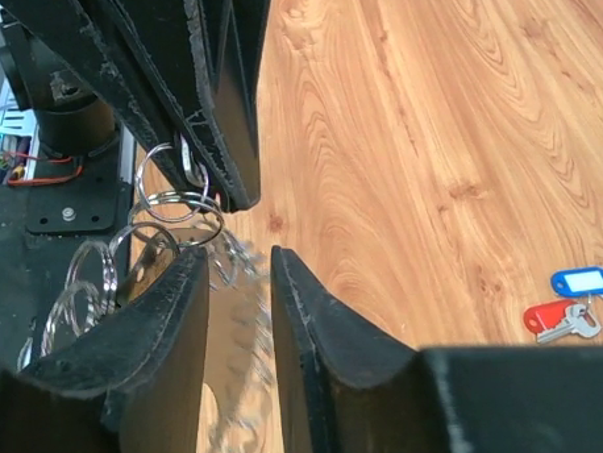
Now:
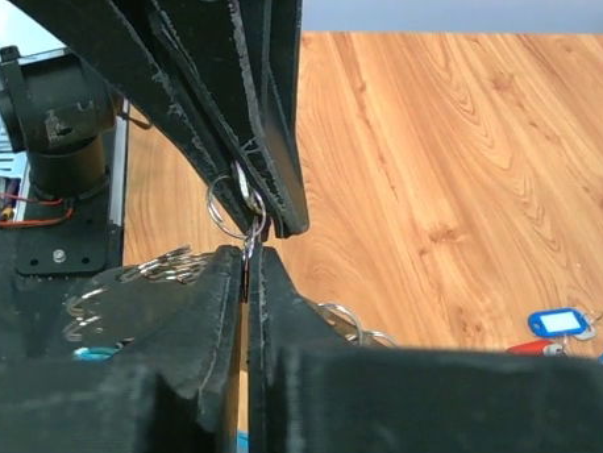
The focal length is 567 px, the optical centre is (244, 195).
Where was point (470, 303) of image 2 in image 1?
[490, 261]
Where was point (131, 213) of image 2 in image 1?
[142, 170]
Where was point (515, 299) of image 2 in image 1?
[538, 257]
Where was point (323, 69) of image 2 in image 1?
[342, 18]
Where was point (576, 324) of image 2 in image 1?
[602, 284]
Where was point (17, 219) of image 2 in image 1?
[28, 177]
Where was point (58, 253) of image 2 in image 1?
[67, 211]
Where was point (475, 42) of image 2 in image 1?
out of view
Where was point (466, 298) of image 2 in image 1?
[486, 256]
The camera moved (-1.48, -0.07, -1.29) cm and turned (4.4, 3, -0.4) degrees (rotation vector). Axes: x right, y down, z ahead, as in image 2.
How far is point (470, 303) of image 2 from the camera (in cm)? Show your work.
Same point in image 1: (490, 261)
Lens distortion: small
Without the rotation = (490, 261) rotated by (-4.4, -3, 0.4) degrees = (458, 305)
Shift in x = 458 - 470 = -12 px
Pixels from centre = 458 - 244 = 214 px
Depth = (focal length * move right - pixels from centre * move ahead) / shift = (567 * (-1.48) - 214 * (-1.29)) / (-12) = (-839.16 - (-276.06)) / (-12) = -563.1 / (-12) = 46.9 cm
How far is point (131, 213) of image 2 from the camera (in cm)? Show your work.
Same point in image 1: (142, 170)
Lens distortion: small
Without the rotation = (142, 170) rotated by (-4.4, -3, 0.4) degrees = (111, 213)
Shift in x = 111 - 131 = -20 px
Pixels from centre = 111 - 244 = -133 px
Depth = (focal length * move right - pixels from centre * move ahead) / shift = (567 * (-1.48) - (-133) * (-1.29)) / (-20) = (-839.16 - 171.57) / (-20) = -1010.73 / (-20) = 50.5 cm
